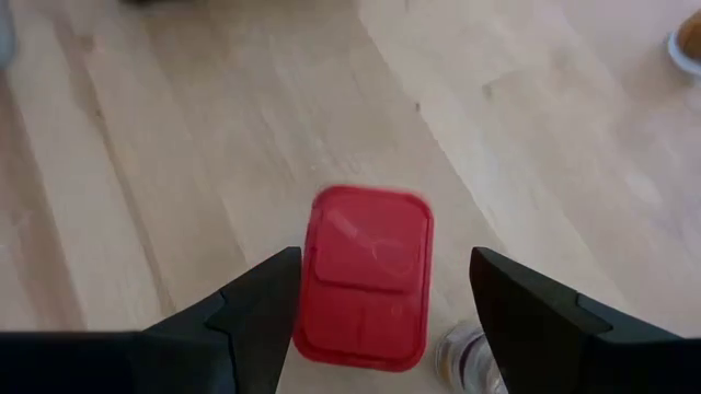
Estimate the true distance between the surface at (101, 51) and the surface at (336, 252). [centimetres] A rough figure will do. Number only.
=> 24
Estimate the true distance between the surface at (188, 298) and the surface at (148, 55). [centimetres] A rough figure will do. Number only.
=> 17
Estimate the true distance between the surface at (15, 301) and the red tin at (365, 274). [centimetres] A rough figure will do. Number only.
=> 21
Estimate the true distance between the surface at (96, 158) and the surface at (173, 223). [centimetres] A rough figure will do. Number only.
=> 7
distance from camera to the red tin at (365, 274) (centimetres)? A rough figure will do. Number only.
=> 13
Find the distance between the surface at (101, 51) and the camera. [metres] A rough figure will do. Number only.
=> 0.24
